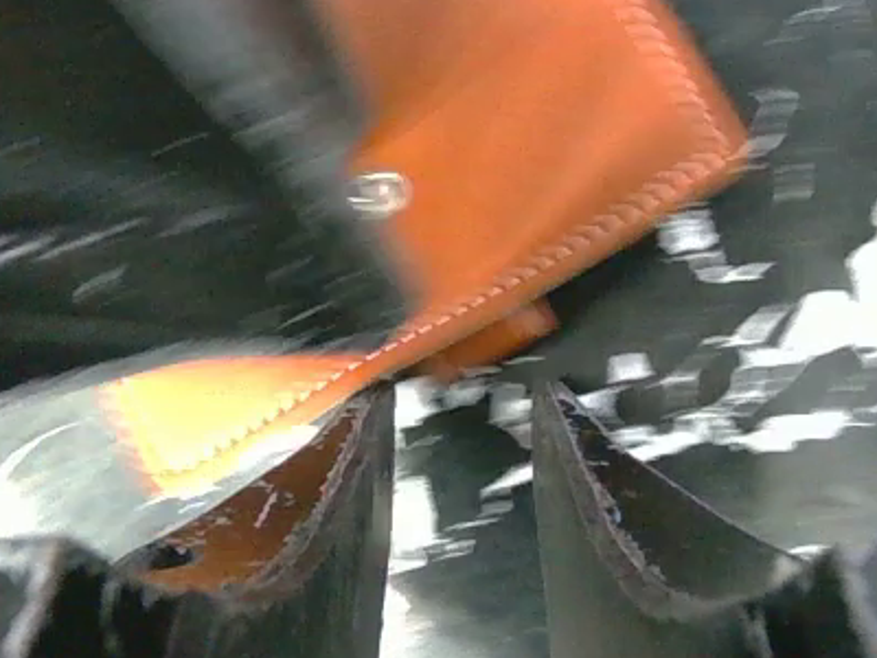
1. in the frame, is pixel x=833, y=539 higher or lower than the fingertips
lower
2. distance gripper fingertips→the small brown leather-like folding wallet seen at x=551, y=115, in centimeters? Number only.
5.2
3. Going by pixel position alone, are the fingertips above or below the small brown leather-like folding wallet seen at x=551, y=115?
below
